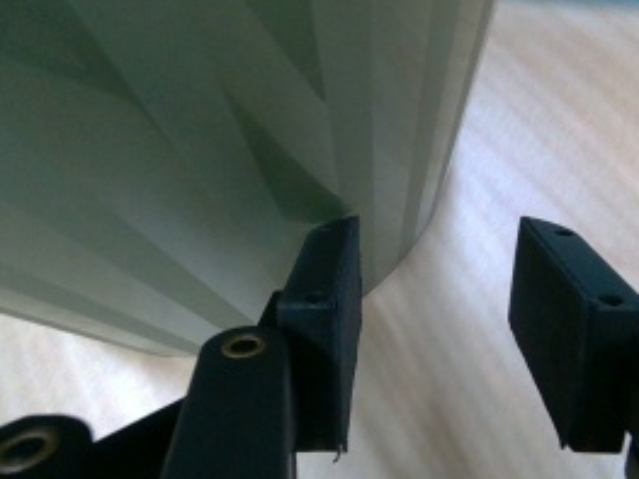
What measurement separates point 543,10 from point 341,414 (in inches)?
7.65

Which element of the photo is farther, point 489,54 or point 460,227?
point 489,54

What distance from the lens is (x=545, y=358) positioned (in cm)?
8.3

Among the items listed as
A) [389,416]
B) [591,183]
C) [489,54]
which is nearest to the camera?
[389,416]

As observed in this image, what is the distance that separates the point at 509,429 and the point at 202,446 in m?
0.112

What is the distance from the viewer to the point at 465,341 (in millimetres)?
153

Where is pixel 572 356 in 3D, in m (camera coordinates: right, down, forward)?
(0.037, 0.017, 0.072)

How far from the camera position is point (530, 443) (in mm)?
138

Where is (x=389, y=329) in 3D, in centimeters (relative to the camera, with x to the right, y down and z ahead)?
(2.2, 2.7, 15.9)

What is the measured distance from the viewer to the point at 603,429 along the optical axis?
0.235ft

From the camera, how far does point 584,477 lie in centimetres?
13.2

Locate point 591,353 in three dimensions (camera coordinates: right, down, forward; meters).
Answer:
(0.038, 0.016, 0.069)

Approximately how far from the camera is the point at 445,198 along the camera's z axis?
0.174 metres

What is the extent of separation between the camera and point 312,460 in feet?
0.480

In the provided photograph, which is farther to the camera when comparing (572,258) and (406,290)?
(406,290)

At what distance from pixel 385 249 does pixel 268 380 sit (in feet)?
0.301

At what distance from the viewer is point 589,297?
0.069 m

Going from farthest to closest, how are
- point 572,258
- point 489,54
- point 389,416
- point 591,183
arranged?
1. point 489,54
2. point 591,183
3. point 389,416
4. point 572,258

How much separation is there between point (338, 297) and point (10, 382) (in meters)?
0.138

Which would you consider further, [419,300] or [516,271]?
[419,300]

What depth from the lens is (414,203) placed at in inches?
5.68

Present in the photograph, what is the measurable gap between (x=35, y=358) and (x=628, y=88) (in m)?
0.220
